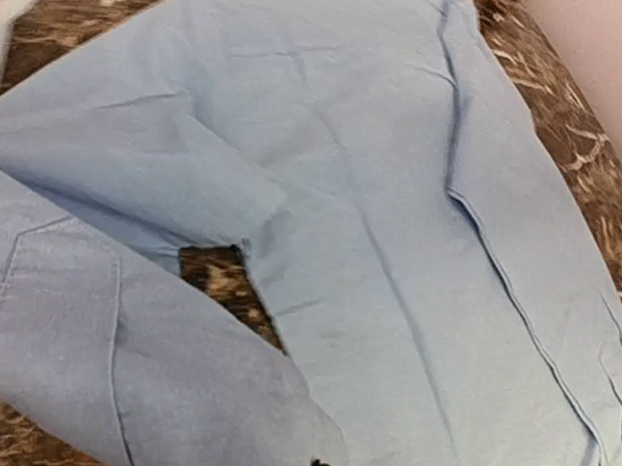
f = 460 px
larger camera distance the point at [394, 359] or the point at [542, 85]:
the point at [542, 85]
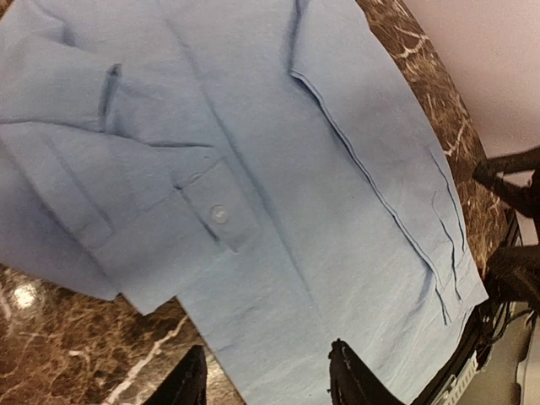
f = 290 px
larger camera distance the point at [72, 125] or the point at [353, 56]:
the point at [353, 56]
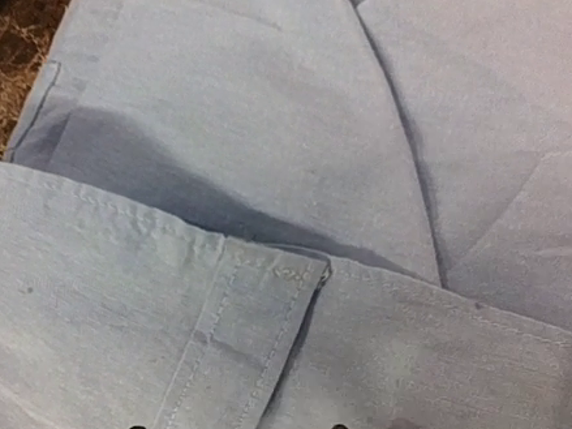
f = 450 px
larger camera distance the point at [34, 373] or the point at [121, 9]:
the point at [121, 9]
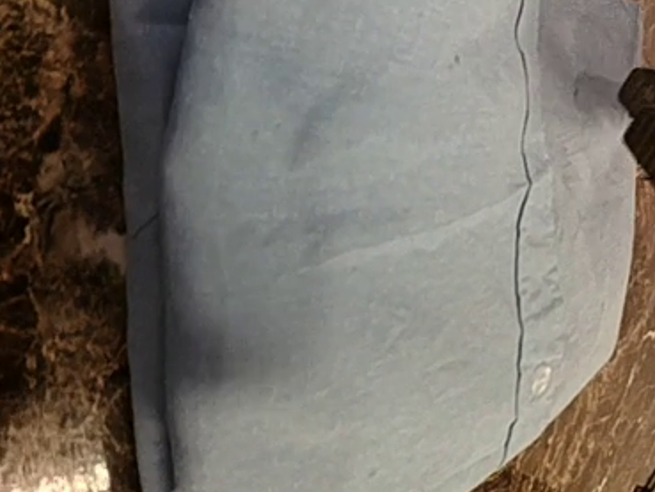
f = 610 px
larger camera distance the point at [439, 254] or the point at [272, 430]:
the point at [439, 254]
